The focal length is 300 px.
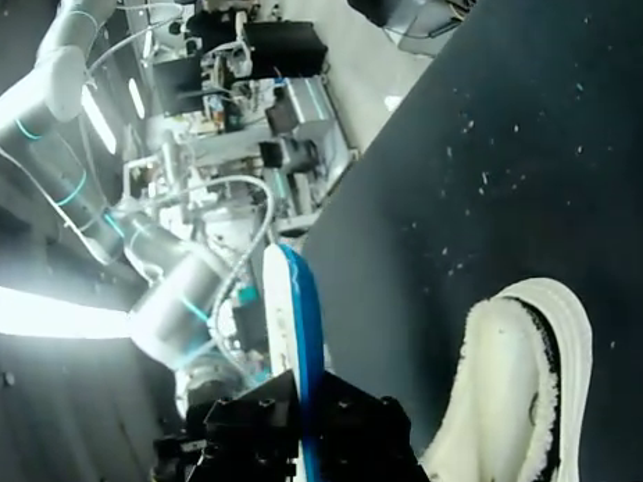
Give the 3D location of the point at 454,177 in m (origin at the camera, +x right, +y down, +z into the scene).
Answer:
(0.102, -0.050, 0.205)

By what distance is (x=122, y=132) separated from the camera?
4231 mm

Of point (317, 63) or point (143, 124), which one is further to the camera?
point (143, 124)

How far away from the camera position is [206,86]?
189.4 centimetres

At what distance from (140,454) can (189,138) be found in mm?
4364

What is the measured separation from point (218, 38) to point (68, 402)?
15.468 ft

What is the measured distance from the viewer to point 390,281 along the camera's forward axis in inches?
13.01

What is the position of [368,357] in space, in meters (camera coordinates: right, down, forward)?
(0.077, 0.183, 0.436)

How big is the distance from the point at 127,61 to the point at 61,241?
3777 mm

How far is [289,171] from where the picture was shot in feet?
7.821

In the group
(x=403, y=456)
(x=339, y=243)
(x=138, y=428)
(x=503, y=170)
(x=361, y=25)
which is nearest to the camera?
(x=403, y=456)

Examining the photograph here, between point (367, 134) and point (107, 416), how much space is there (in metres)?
4.267

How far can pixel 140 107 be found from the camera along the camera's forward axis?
4.404 m

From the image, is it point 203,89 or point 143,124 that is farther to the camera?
point 143,124

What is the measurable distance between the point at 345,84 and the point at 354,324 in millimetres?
1688

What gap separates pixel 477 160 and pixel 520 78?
0.070 meters

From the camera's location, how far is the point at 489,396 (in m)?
0.140

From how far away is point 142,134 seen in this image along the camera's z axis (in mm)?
4457

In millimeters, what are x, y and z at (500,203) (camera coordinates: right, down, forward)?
(119, -27, 169)

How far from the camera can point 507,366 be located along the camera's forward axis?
128 millimetres

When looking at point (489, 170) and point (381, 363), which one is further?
point (381, 363)

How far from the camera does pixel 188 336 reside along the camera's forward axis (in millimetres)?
354

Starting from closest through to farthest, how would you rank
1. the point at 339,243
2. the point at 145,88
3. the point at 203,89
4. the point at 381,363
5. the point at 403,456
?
the point at 403,456, the point at 381,363, the point at 339,243, the point at 203,89, the point at 145,88
